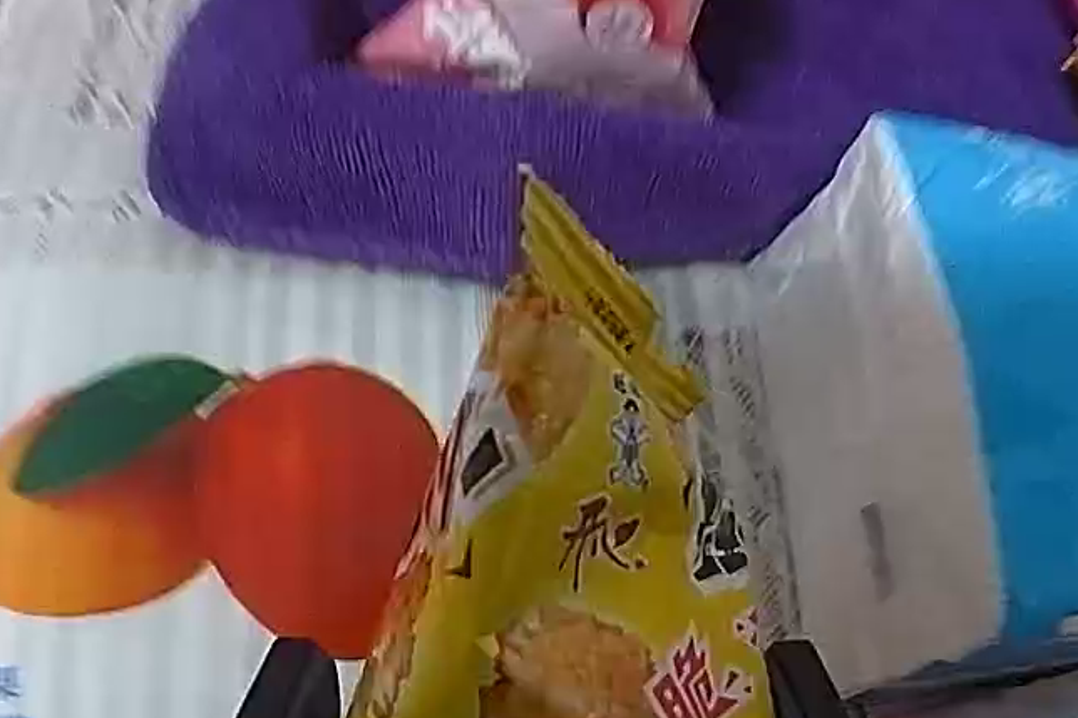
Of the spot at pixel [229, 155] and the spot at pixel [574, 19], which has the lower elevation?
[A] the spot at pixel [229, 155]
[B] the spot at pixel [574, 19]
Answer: A
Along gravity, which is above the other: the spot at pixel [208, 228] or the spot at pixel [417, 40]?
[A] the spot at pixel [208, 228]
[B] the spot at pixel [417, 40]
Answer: B
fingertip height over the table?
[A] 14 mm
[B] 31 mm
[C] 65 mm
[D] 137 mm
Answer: B
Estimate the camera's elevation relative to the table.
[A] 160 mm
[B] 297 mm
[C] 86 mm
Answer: A
